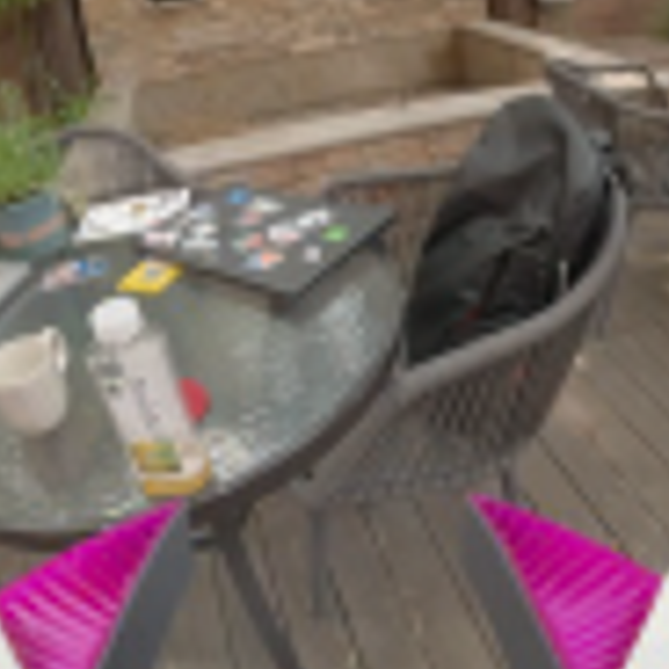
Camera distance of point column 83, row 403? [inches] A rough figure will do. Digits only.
27
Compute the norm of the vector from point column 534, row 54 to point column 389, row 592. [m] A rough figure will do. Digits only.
2.70
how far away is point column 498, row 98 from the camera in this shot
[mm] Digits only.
2290
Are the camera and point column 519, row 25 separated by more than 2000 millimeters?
yep
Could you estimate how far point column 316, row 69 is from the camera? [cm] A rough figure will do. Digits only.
350
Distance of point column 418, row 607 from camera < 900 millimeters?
nope
